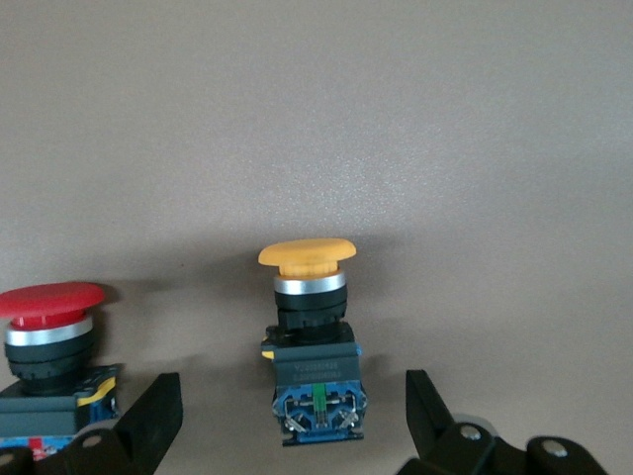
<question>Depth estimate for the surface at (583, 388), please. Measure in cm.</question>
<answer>About 18.3 cm.</answer>
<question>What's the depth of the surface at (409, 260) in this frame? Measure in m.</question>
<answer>0.178 m or so.</answer>
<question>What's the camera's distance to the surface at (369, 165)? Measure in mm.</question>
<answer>Estimated at 176 mm.</answer>
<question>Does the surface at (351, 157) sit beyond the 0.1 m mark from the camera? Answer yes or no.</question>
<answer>yes</answer>
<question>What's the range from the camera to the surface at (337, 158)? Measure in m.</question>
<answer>Around 0.175 m.</answer>
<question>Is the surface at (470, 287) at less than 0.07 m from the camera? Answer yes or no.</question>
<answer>no</answer>
